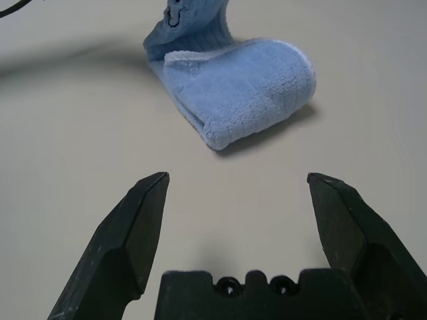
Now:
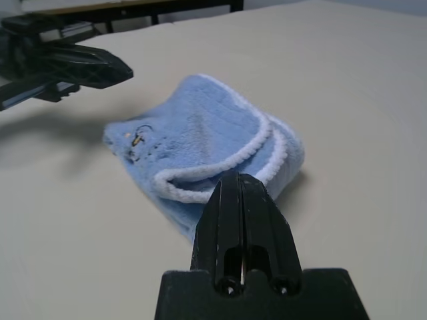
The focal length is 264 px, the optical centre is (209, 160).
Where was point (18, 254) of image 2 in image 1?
[76, 137]
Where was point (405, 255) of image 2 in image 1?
[387, 183]
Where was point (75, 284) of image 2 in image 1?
[119, 162]
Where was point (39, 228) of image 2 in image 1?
[91, 122]
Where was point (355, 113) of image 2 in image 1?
[380, 69]
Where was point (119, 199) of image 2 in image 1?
[155, 111]
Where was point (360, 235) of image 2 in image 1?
[353, 163]
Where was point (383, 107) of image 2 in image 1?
[411, 67]
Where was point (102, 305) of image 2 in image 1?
[138, 178]
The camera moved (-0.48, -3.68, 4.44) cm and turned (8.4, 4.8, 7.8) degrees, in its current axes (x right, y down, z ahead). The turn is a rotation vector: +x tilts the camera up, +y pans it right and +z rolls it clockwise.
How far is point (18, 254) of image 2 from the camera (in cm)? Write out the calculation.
Same point in image 1: (76, 137)
Lens distortion: small
With the camera's turn undone = (76, 137) rotated by (-8.4, -4.8, -7.8) degrees = (47, 196)
Shift in y = 196 − 254 = -58 px
Pixels from centre = 196 − 160 = 36 px
Depth = (focal length × move down − pixels from centre × move ahead) / shift = (264 × (-3.68) − 36 × 4.44) / (-58) = (-971.52 − 159.84) / (-58) = -1131.36 / (-58) = 19.5 cm
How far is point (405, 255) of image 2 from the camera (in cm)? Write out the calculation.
Same point in image 1: (387, 183)
Lens distortion: small
With the camera's turn undone = (387, 183) rotated by (-8.4, -4.8, -7.8) degrees = (363, 198)
Shift in y = 198 − 255 = -57 px
Pixels from centre = 198 − 160 = 38 px
Depth = (focal length × move down − pixels from centre × move ahead) / shift = (264 × (-3.68) − 38 × 4.44) / (-57) = (-971.52 − 168.72) / (-57) = -1140.24 / (-57) = 20.0 cm
